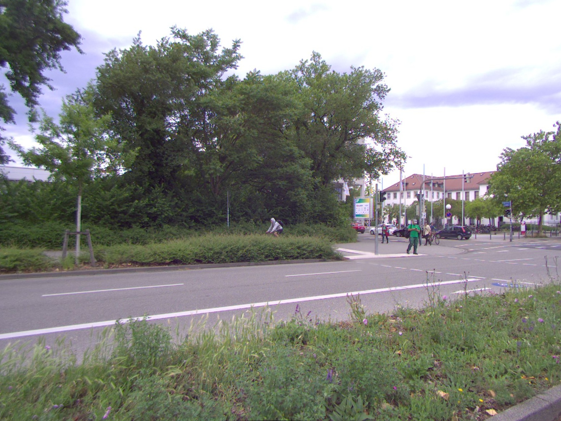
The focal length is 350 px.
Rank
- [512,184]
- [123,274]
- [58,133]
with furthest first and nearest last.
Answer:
[512,184] → [58,133] → [123,274]

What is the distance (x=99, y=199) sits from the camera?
16.7 metres

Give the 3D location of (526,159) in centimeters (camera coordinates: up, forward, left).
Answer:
(555, 3954, -2798)

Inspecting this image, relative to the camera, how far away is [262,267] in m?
11.5

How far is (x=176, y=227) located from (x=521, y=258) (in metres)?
16.7

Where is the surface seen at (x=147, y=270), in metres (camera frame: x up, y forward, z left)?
(-1.77, 10.49, 4.05)

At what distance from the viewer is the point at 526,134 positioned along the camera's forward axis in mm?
40080

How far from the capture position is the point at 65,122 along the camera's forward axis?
1058cm

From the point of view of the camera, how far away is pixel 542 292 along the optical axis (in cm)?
608

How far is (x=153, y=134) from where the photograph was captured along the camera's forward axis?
1925 cm

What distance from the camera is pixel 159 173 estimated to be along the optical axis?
2098 cm

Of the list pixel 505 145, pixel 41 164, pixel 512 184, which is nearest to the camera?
pixel 41 164

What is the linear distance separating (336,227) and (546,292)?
18402 mm

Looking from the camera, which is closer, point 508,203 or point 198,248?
point 198,248

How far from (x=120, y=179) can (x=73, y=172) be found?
28.9 ft

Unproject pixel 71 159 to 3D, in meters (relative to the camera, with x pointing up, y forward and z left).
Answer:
(1.42, 10.02, 6.09)

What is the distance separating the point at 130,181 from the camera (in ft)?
62.5

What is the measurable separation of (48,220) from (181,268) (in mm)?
8677

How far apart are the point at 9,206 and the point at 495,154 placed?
48005 mm

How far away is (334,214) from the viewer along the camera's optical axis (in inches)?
1006

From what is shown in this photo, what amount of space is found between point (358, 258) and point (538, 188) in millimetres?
35055

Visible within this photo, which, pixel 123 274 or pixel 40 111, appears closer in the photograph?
pixel 123 274

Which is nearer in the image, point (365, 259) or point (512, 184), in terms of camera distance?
point (365, 259)
